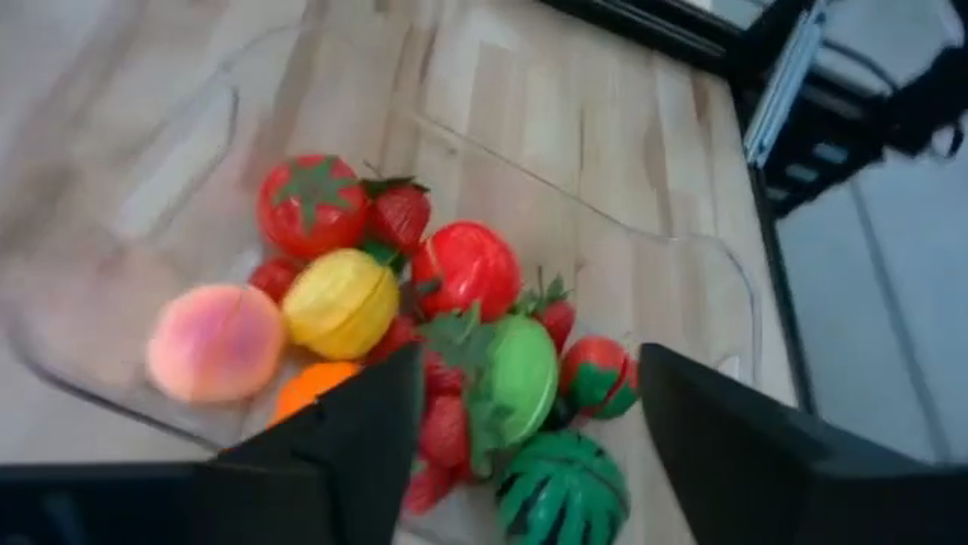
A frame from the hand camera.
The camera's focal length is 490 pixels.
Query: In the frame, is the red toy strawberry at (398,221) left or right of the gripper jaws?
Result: left
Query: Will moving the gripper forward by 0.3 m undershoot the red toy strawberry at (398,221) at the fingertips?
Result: no
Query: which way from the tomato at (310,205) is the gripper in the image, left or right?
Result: right
